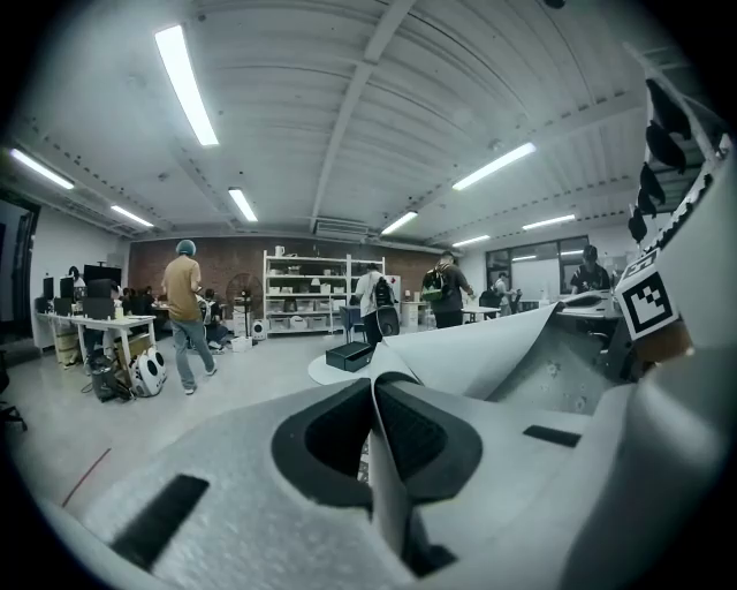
I need the actual distance from the surface at (372, 257) to the surface at (287, 225), not the on-screen one. Answer in meters. -> ~2.52 m
Report the depth value at the surface at (314, 279). Answer in meters. -> About 4.03 m.
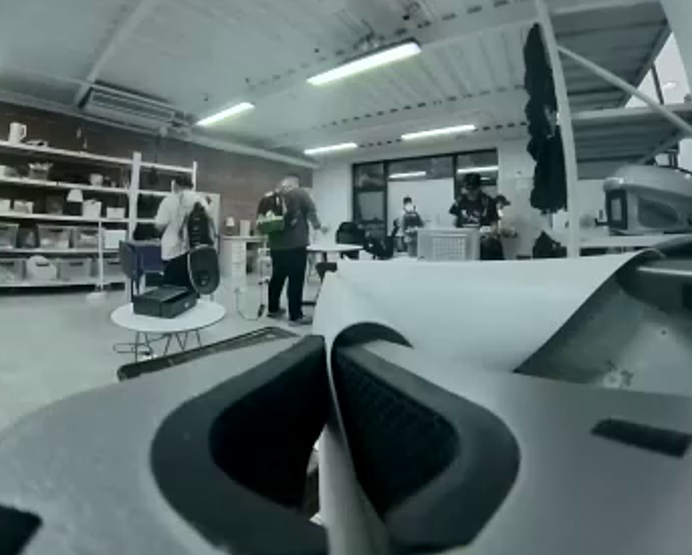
I need the actual distance from the surface at (259, 148) to the surface at (89, 218), not the on-screen one. Answer in meters. -> ~3.24 m
Report the depth value at the surface at (259, 148). Answer in meters. -> About 5.28 m.
